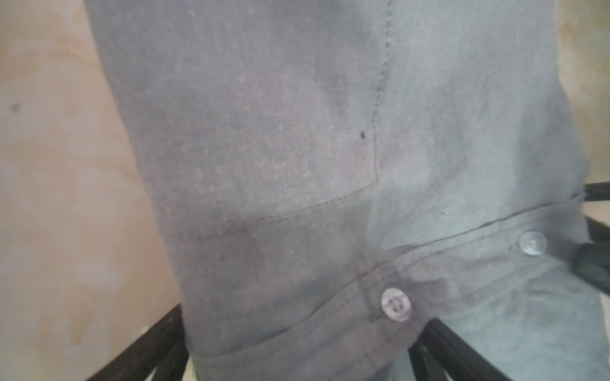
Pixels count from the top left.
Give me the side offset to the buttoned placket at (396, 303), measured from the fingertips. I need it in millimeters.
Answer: 39 millimeters to the right or so.
